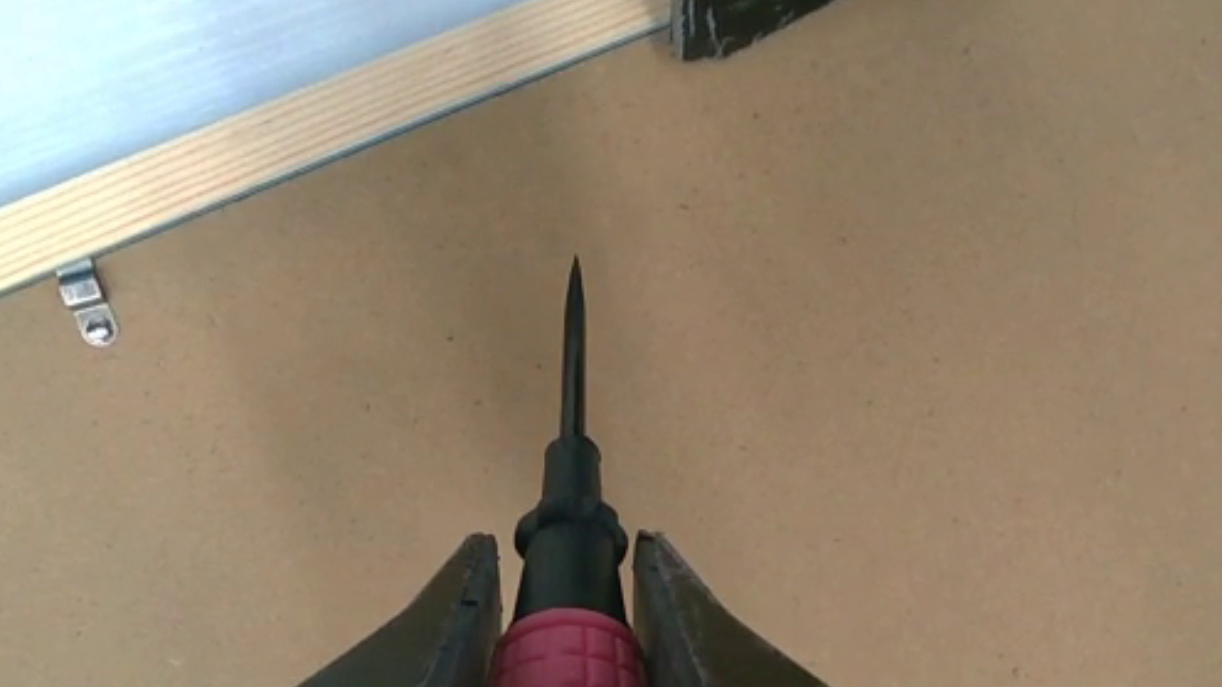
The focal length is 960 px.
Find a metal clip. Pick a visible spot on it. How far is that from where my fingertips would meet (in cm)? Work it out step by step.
Where the fingertips would meet: pixel (568, 557), depth ≈ 14.9 cm
Metal clip: pixel (84, 296), depth ≈ 20.9 cm
Ahead = object depth - fingertip depth = 20.9 - 14.9 = 6.0 cm
Right of the fingertips ≈ -10.6 cm
Down from the fingertips ≈ -5.0 cm
Straight-line distance = sqrt(ahead^2 + right^2 + down^2) = sqrt(6.0^2 + (-10.6)^2 + (-5.0)^2) = 13.2 cm
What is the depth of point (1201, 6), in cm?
24.2
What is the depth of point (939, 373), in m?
0.250
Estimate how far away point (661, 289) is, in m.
0.234
